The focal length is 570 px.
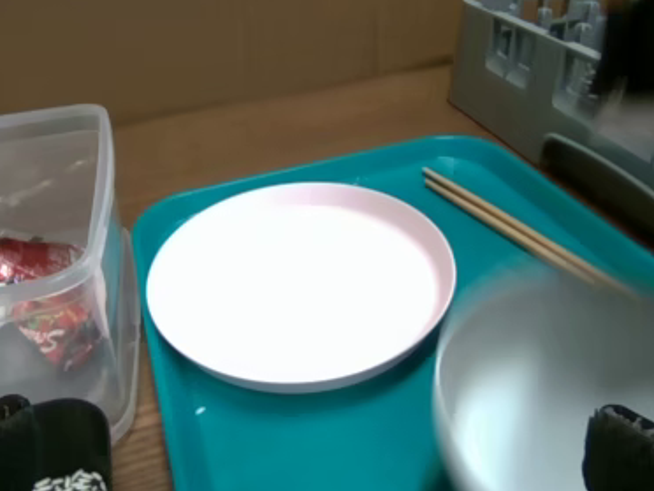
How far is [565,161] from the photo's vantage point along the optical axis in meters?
0.455

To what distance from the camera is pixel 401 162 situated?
0.481m

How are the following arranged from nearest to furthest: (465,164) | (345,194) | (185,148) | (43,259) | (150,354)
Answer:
(150,354)
(43,259)
(345,194)
(465,164)
(185,148)

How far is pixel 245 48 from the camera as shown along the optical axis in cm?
58.3

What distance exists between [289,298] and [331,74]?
0.359 metres

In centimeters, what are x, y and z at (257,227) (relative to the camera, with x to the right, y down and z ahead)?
(-4.9, -1.3, 40.2)

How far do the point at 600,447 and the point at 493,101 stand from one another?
47.3cm

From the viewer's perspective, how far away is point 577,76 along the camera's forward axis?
0.428 meters

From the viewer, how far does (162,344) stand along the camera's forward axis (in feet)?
1.033

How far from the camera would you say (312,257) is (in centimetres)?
38.4

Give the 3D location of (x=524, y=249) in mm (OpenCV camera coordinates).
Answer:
(133, 2, 388)

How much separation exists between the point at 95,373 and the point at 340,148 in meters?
0.323

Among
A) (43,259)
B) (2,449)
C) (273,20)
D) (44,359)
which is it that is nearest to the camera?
(2,449)

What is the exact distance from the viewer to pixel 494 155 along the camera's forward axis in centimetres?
47.0

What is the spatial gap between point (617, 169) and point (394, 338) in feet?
0.705

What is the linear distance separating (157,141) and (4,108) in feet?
0.487

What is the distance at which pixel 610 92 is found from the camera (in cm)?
21.5

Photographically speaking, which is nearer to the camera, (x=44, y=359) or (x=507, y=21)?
(x=44, y=359)

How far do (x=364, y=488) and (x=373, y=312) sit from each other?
0.352 feet

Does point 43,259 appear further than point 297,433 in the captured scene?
Yes

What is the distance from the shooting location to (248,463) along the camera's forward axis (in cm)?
27.1

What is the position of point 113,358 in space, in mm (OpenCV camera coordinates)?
(-97, 51, 258)

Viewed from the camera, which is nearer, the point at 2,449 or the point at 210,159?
the point at 2,449
